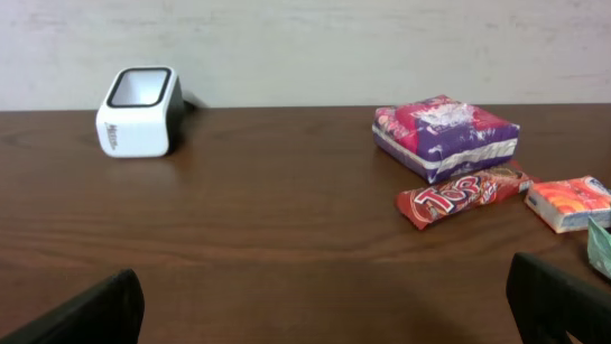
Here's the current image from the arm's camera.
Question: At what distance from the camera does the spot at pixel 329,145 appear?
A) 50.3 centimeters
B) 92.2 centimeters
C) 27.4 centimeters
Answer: A) 50.3 centimeters

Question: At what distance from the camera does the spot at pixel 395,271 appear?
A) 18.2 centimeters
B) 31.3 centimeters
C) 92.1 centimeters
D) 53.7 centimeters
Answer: B) 31.3 centimeters

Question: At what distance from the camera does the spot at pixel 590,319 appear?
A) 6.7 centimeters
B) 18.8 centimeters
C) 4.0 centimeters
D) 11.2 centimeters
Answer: A) 6.7 centimeters

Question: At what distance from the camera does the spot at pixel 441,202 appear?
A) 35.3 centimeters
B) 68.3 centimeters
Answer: A) 35.3 centimeters

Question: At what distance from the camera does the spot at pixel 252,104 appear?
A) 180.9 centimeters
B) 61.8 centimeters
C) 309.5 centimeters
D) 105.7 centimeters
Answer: B) 61.8 centimeters

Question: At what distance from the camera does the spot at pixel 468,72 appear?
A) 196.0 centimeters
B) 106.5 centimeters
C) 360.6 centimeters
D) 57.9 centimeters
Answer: D) 57.9 centimeters

